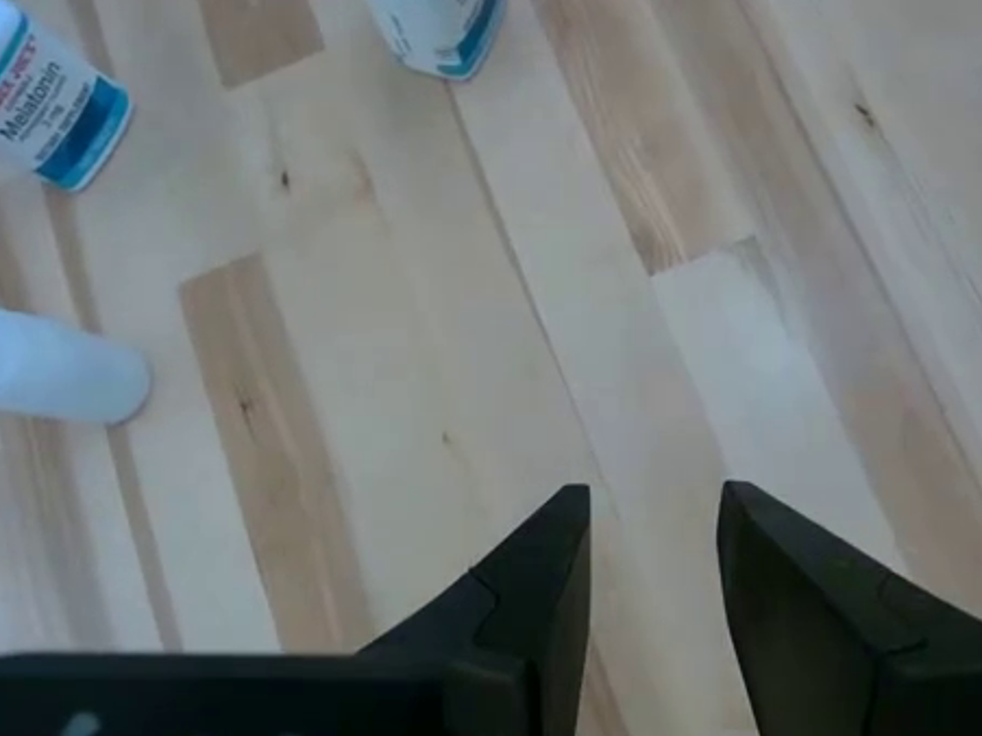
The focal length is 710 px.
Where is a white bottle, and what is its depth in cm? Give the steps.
Pixel: (22, 364)
Endpoints: (30, 413), (48, 319)
Span in pixels = √((48 - 30)² + (413 - 319)²) = 96 px
Real span ≈ 3.2 cm
Depth = focal length × real span / span in pixels = 710 × 3.2 / 96 = 23.7 cm
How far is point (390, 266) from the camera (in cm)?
27.6
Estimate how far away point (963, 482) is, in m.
0.24
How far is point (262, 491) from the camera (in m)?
0.27
